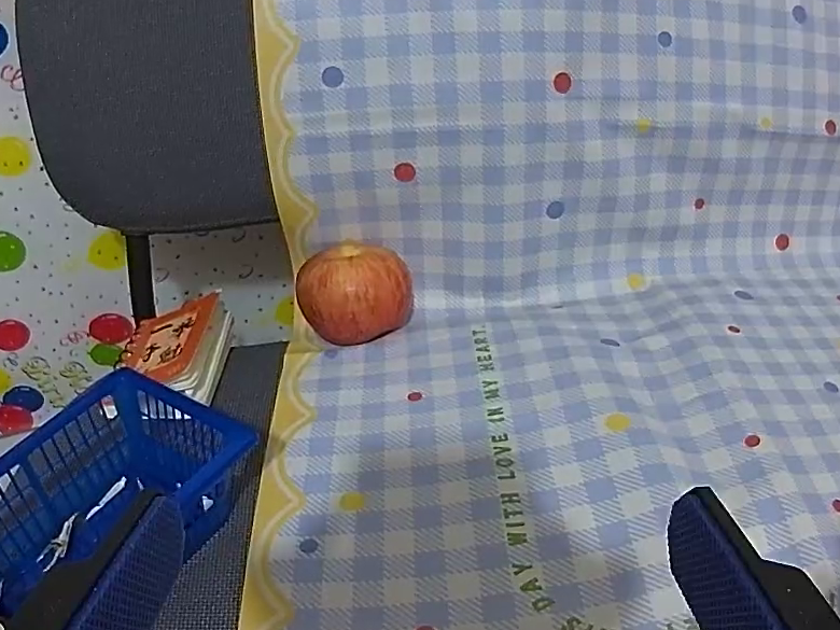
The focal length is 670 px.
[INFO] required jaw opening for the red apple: 79 mm.
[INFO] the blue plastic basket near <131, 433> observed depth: 358 mm.
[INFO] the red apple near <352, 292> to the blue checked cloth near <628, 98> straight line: 242 mm.
